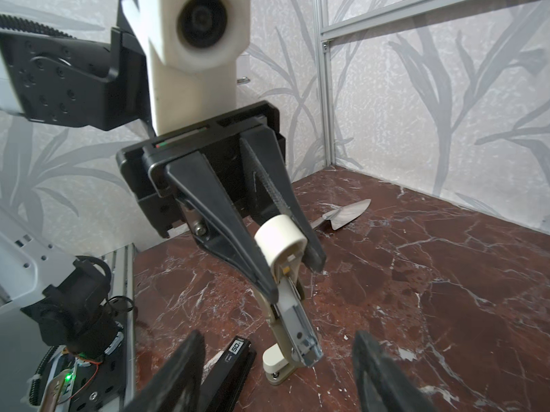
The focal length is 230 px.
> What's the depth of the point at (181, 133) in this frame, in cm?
about 13.4 centimeters
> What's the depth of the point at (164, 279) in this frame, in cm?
about 52.1 centimeters
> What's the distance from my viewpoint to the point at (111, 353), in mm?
about 381 millimeters
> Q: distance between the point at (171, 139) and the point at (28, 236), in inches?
about 12.7 inches
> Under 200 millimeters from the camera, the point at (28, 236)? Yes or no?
no
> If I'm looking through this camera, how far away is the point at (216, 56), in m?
about 0.093 meters
